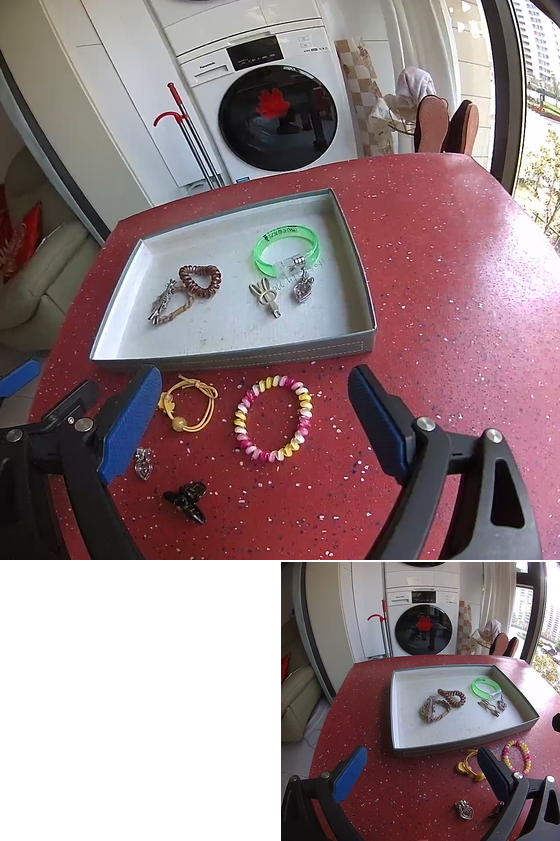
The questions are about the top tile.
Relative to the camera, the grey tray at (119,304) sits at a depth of 31 centimeters.
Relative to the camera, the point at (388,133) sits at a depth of 83 centimeters.
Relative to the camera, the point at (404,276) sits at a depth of 26 centimeters.
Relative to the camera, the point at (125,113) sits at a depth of 84 centimeters.
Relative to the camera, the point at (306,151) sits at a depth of 112 centimeters.
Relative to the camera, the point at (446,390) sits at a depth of 18 centimeters.
